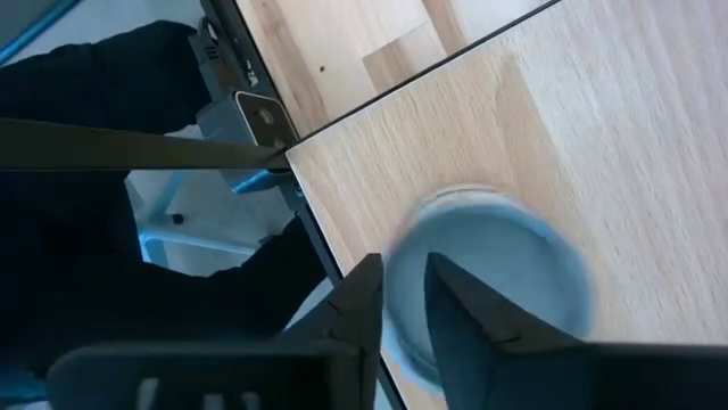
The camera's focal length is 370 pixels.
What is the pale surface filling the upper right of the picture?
A wooden tabletop

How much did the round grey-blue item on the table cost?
Can't tell from the photo

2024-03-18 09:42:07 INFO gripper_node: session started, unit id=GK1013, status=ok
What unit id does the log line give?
GK1013

How far must the fingertips go to be at the can at (513, 284)? Tell me briefly.
roughly 60 millimetres

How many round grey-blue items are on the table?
One

